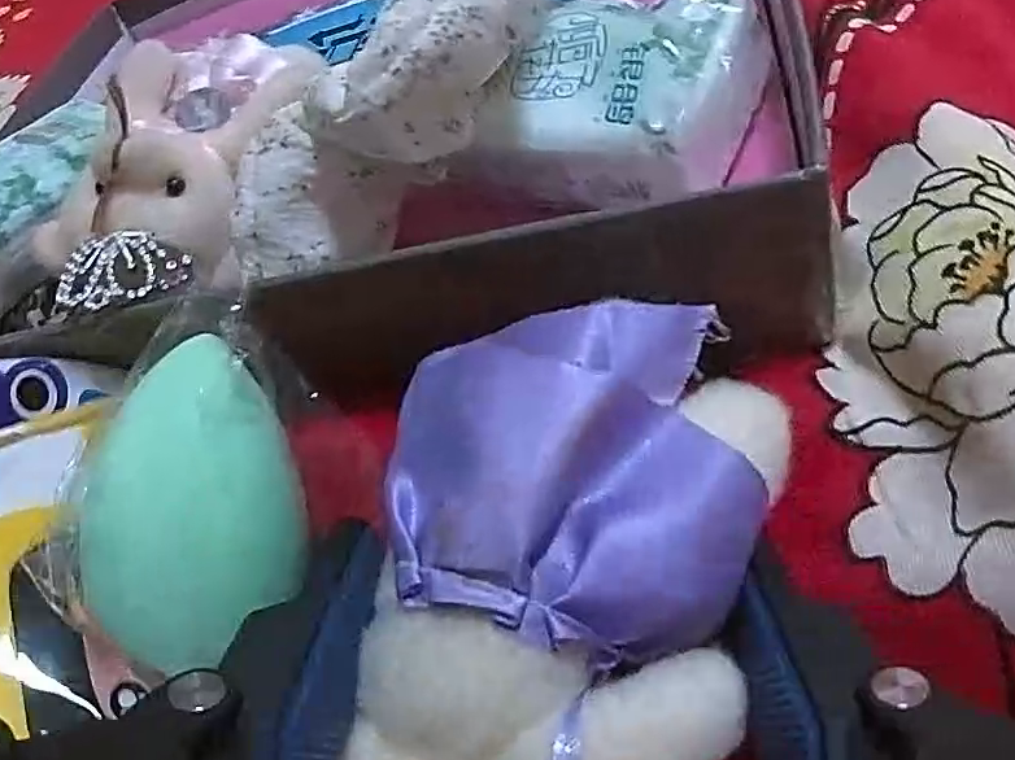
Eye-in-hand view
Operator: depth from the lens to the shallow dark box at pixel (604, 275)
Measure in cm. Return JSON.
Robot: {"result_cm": 12.7}
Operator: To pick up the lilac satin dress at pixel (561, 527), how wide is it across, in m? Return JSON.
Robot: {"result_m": 0.053}
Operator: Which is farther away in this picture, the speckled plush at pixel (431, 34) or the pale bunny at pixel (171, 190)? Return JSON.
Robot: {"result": "pale bunny"}
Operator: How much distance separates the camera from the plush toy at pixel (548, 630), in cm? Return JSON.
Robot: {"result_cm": 9.0}
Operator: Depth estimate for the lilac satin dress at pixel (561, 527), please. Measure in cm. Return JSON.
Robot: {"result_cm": 9.5}
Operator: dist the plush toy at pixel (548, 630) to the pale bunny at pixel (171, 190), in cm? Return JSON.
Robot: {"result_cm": 13.6}
